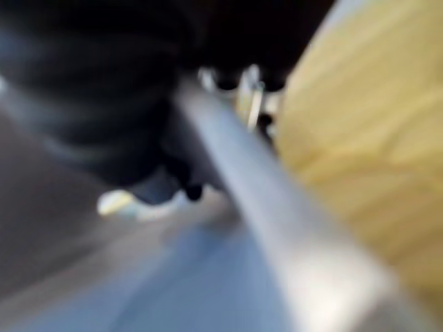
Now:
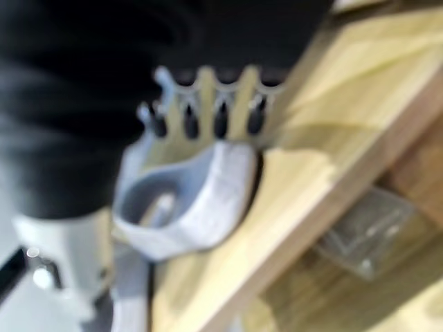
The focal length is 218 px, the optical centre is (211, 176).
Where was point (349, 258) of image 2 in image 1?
out of view
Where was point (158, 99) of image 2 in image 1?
on the gripper
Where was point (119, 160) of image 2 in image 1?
on the gripper
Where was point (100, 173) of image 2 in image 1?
on the gripper
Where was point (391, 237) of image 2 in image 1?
out of view
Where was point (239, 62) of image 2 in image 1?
on the gripper
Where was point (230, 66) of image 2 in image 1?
on the gripper
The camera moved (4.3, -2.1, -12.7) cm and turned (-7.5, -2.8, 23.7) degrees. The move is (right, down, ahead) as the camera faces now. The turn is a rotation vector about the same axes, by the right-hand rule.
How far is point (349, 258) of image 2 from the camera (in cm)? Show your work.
In image 1: out of view, so can't triangulate
Depth by eye: about 20.2 cm
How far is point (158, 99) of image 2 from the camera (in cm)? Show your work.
In image 1: it moves with the camera, so can't triangulate
Depth by eye: about 6.8 cm
